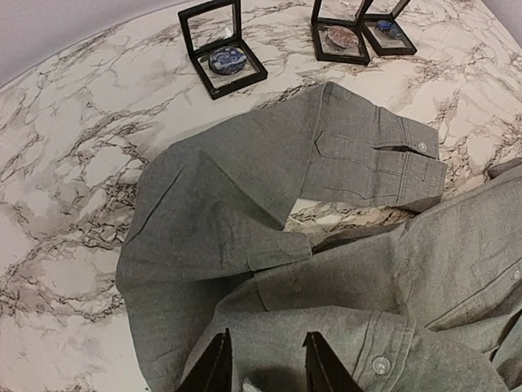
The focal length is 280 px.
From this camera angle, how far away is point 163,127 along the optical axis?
27.5cm

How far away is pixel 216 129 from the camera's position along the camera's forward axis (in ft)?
0.809

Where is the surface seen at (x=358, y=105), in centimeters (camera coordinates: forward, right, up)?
(28.2, 10.3, 10.6)

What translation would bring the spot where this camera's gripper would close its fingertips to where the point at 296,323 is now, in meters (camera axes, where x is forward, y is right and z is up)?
(0.069, 0.018, -0.024)

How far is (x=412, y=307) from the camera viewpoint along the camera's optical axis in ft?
0.746

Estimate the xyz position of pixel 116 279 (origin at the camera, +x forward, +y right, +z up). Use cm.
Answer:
(21.6, -13.5, -7.0)

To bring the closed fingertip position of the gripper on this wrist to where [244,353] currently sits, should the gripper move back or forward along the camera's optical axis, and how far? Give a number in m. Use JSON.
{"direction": "forward", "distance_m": 0.078}

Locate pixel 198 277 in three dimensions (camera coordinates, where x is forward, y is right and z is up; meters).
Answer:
(0.193, -0.050, -0.055)

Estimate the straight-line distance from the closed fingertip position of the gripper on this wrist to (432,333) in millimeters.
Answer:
110

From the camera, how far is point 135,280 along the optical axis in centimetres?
21.2

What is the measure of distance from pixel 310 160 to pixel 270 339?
0.168 meters

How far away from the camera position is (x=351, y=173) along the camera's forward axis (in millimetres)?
262

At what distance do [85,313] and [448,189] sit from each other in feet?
1.355

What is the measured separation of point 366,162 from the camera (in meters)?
0.265

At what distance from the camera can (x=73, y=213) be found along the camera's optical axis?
0.806ft

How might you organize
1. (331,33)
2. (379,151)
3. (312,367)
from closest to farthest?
1. (312,367)
2. (379,151)
3. (331,33)

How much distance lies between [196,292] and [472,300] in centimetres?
29.1

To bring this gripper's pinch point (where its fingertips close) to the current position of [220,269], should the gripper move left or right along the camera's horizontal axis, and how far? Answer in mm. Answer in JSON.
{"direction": "left", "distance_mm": 34}

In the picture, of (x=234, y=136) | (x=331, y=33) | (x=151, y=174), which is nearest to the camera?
(x=151, y=174)

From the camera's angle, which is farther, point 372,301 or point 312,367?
point 372,301

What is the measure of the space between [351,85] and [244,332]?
0.285m

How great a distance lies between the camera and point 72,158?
0.262 metres

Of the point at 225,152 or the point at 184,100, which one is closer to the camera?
the point at 225,152

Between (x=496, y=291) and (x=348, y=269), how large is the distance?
207 mm

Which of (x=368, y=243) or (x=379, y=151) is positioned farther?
(x=379, y=151)

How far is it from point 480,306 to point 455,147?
0.636 feet

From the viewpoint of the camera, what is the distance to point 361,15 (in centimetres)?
29.8
